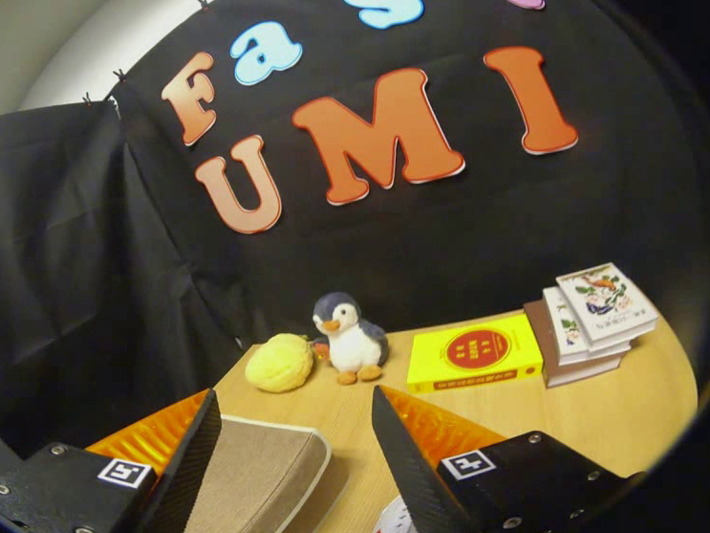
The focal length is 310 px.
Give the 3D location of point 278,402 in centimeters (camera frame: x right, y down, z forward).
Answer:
(-16.2, 36.1, 64.6)

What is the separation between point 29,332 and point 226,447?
0.83 m

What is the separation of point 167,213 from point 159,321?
0.49 metres

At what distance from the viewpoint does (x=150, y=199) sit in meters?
1.03

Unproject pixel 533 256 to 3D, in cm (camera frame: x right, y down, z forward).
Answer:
(44.9, -2.5, 69.2)

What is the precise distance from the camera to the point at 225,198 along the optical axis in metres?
0.96

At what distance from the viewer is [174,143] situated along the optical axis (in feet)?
3.03

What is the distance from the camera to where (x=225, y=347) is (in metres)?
1.15

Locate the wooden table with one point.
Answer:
(623,414)

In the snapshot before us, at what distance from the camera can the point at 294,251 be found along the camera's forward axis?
3.144 feet

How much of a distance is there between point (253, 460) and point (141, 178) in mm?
1264

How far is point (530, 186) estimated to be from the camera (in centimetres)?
63.1

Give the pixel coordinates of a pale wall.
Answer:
(51, 31)

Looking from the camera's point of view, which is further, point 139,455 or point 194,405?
point 194,405

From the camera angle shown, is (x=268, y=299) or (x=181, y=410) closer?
(x=181, y=410)

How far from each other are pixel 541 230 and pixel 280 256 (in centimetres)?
77.2

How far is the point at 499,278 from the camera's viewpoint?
0.75 metres

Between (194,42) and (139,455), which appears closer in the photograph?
(139,455)

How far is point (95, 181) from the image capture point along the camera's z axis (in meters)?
0.84
